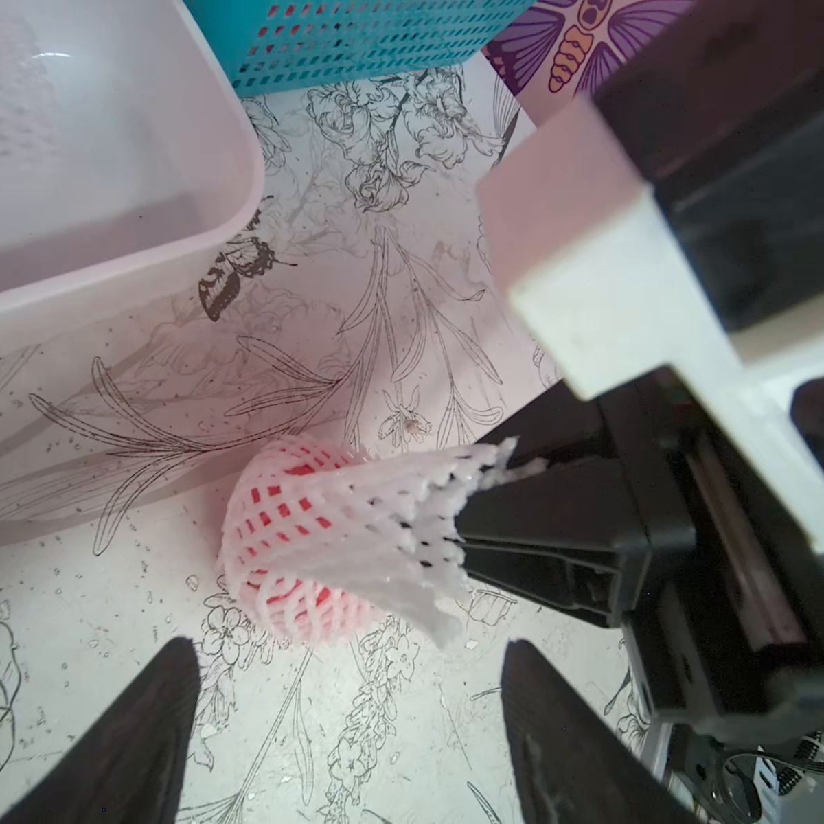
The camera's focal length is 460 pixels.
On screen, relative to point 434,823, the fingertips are higher.
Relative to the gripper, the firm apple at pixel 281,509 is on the left.
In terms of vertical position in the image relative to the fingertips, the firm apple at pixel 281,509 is further up.
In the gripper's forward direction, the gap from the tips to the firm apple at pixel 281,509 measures 6 cm.
